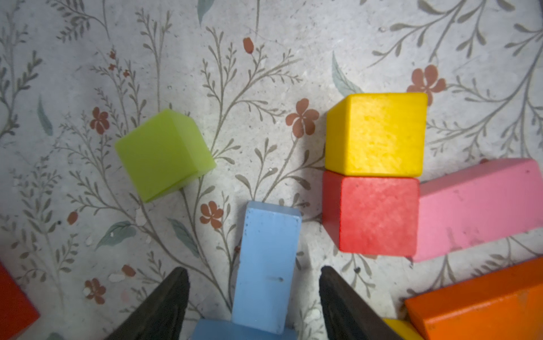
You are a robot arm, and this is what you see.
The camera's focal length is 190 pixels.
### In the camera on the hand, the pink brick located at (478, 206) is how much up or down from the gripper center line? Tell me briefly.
About 33 mm up.

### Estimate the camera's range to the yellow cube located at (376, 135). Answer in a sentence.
The camera is 78 mm from the yellow cube located at (376, 135).

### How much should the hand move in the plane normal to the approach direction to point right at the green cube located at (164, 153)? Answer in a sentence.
Aligning the claw with the green cube located at (164, 153) in the gripper frame takes 42 mm left and 55 mm up.

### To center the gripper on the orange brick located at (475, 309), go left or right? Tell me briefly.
Hmm, right.

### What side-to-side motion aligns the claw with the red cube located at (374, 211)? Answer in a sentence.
My estimate is 49 mm right.

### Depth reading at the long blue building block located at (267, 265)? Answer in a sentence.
It's 99 mm away.

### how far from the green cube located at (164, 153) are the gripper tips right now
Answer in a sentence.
It measures 71 mm.

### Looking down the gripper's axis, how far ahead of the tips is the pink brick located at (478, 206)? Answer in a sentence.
I'd say 9 mm.

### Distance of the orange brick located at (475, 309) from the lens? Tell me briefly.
About 90 mm.

